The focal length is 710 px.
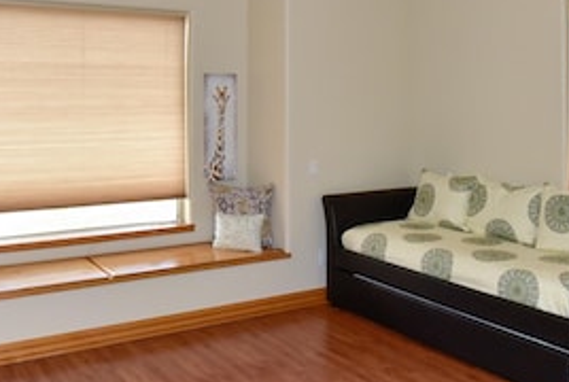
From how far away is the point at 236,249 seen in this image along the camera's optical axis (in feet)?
17.0

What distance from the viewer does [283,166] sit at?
17.2ft

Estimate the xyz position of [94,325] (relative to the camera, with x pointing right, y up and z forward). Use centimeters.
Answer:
(-123, -87, 444)

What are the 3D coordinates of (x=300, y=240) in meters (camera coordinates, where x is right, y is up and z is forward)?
(0.11, -0.38, 5.35)

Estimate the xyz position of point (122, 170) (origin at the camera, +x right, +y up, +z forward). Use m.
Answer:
(-1.18, 0.14, 5.01)

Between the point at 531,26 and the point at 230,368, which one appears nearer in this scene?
the point at 230,368

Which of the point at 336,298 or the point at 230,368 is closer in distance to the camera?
the point at 230,368

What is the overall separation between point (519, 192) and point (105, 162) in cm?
283

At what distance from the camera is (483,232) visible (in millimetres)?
4921

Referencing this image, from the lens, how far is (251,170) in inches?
221

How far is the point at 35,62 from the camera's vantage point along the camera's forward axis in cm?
462

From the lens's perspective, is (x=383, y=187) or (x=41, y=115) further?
(x=383, y=187)

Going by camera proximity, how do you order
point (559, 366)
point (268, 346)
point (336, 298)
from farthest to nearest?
point (336, 298) → point (268, 346) → point (559, 366)

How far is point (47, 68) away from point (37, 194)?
84 centimetres

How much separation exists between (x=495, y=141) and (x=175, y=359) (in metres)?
2.78

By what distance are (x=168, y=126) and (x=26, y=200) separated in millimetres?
1180

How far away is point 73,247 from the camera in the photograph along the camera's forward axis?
15.8 ft

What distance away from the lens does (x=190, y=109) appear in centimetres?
528

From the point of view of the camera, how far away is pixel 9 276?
14.2ft

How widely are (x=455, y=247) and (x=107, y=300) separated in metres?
2.24

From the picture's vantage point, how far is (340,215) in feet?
17.4

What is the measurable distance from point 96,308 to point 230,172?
5.24ft

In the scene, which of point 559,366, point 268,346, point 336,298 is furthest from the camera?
point 336,298
